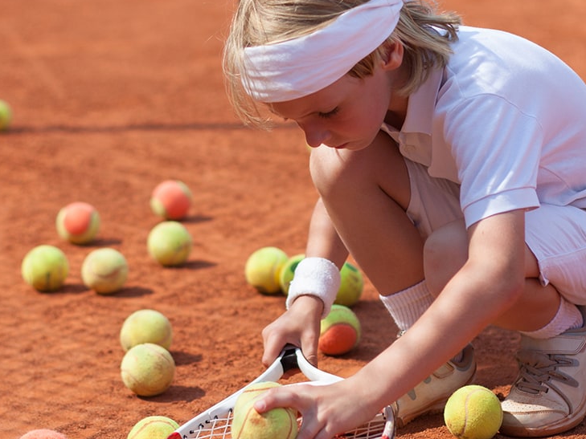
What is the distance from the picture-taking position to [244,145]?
4927 mm

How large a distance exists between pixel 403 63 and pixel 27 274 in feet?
5.73

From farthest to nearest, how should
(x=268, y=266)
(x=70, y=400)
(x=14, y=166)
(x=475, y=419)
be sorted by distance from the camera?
(x=14, y=166) → (x=268, y=266) → (x=70, y=400) → (x=475, y=419)

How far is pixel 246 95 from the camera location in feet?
7.36

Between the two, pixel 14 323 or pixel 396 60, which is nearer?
pixel 396 60

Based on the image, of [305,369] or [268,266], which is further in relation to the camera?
[268,266]

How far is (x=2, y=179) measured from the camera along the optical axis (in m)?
4.68

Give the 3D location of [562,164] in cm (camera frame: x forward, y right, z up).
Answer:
(242, 60, 12)

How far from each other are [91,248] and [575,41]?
323 centimetres

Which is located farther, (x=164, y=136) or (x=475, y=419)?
(x=164, y=136)

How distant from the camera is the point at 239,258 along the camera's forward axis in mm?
3756

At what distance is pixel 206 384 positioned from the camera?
9.48 feet

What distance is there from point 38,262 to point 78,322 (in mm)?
300

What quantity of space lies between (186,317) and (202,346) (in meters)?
0.22

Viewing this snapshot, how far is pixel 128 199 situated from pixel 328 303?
80.3 inches

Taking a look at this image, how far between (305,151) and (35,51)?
2582 mm

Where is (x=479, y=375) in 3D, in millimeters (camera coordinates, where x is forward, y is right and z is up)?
(2800, 478, -400)

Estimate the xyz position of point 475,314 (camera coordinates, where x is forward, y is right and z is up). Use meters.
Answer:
(2.03, 0.34, -0.18)

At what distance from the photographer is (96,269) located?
3511 millimetres

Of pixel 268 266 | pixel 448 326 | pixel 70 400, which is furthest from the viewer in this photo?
pixel 268 266

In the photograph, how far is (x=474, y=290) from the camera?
2.03 meters

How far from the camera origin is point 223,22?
7102mm

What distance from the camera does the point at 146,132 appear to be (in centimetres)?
515
